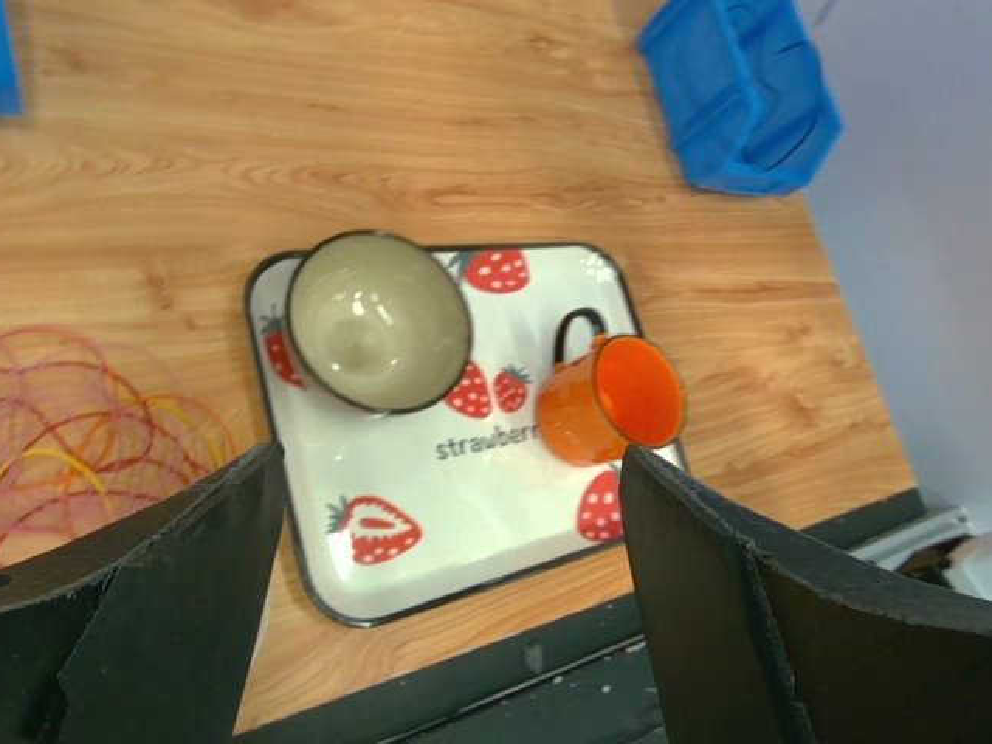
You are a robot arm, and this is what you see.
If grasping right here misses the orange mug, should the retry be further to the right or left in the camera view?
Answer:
Right
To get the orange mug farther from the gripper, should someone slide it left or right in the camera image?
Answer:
Right
